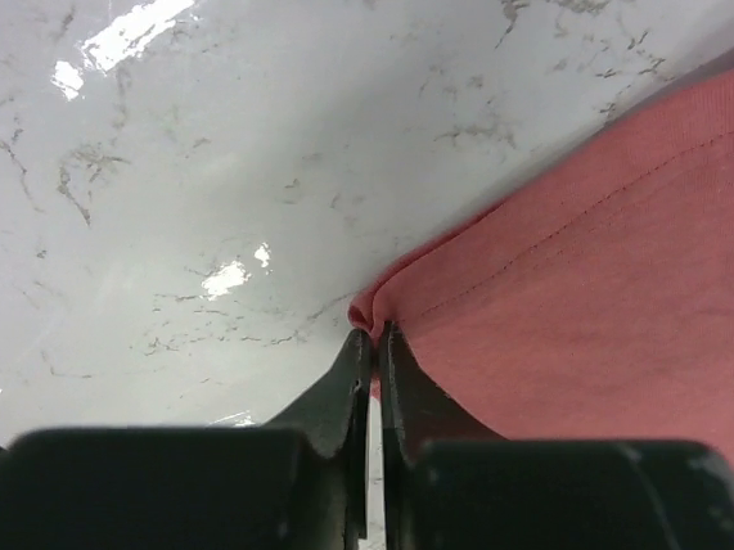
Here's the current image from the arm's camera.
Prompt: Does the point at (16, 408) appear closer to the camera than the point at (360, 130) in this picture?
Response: No.

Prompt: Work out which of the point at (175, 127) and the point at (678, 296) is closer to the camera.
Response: The point at (175, 127).

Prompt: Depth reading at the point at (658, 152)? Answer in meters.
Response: 0.124 meters.

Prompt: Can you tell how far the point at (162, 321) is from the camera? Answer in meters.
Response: 0.144 meters.

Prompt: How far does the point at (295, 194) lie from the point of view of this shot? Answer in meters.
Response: 0.126 meters.

